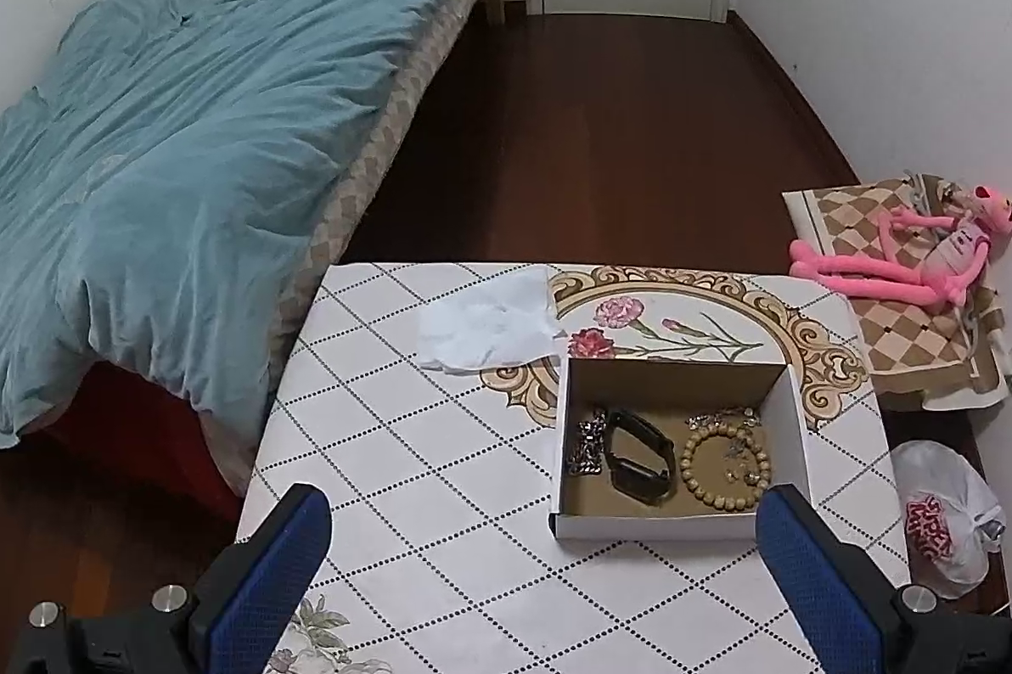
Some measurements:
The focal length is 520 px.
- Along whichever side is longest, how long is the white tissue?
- 5 in
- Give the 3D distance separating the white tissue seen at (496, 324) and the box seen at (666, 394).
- 6 in
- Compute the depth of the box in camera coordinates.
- 16 in
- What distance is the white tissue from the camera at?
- 18 in
